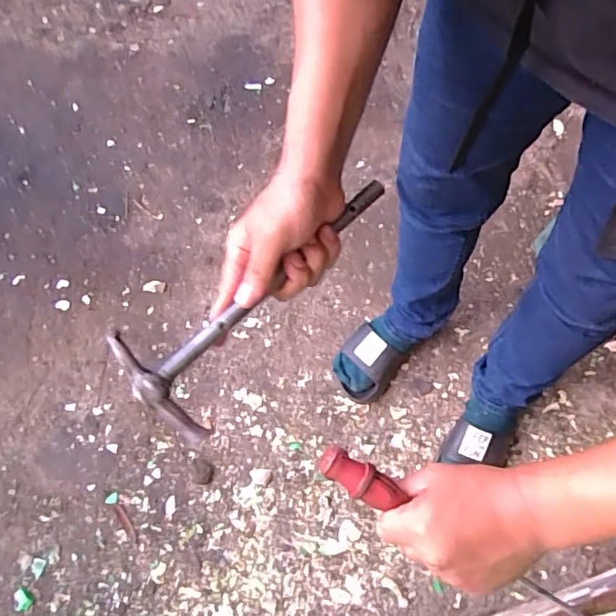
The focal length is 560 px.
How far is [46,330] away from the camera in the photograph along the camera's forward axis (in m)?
1.171

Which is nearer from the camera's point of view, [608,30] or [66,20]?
[608,30]

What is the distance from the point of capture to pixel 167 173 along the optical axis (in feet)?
4.284

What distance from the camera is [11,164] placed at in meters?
1.356

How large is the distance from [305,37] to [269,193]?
0.122 meters

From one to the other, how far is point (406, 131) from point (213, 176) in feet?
2.303

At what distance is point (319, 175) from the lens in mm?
415

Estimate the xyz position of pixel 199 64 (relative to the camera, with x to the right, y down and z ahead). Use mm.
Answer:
(-272, -613, 1411)

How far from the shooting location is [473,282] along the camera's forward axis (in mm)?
1150

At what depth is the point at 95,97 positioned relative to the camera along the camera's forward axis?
1.394 meters

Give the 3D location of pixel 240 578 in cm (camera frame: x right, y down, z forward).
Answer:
(-12.0, 48.1, 99.9)

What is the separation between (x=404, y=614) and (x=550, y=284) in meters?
0.620

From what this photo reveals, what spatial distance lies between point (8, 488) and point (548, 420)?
101.8 cm

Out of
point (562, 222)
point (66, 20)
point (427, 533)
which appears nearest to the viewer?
point (427, 533)

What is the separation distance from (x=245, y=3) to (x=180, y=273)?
780 mm

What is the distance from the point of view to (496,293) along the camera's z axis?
1.137 m

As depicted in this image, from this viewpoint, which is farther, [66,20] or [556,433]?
[66,20]

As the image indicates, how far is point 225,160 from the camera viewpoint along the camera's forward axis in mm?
1307

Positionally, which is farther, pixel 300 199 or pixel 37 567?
pixel 37 567

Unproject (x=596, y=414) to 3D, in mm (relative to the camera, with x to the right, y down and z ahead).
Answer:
(527, 195, 1025)

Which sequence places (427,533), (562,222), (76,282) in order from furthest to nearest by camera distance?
(76,282), (562,222), (427,533)

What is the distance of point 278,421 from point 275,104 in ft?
2.483

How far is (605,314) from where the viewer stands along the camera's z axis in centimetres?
63.8
